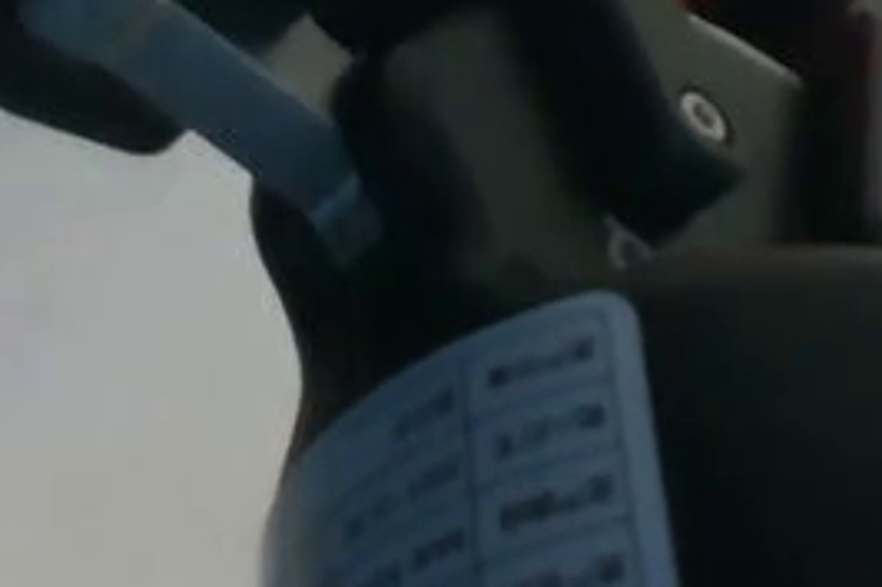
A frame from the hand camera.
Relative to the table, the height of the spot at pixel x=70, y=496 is 0.0 centimeters.
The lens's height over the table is 23.1 centimeters.
